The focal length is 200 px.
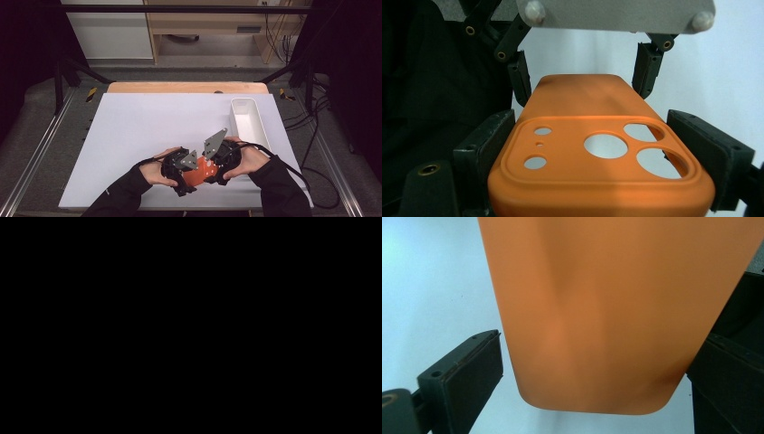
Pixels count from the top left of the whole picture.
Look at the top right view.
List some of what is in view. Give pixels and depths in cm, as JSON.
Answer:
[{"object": "phone case", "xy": [594, 112], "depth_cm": 9.3}]

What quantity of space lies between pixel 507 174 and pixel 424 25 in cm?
30.4

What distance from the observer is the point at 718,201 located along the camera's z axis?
0.063 metres

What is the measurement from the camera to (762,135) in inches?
8.96

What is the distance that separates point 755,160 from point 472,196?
28.6cm

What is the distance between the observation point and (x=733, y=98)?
0.239 metres

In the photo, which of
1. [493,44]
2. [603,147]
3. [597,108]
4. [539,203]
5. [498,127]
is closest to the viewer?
[539,203]

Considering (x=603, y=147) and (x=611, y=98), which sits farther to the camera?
(x=603, y=147)

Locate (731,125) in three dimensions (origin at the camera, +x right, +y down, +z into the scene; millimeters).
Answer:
(188, 21, 230)

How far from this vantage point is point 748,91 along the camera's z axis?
0.793ft

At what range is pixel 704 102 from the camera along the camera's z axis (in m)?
0.237

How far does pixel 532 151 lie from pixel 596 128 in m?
0.028

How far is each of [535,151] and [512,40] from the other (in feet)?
0.266

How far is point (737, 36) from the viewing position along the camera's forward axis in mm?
262

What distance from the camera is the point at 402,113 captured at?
21.7 centimetres

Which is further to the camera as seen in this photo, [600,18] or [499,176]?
[600,18]

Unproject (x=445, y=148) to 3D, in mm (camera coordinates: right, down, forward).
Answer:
(-159, 50, 243)

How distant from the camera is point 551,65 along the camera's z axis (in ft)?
0.800
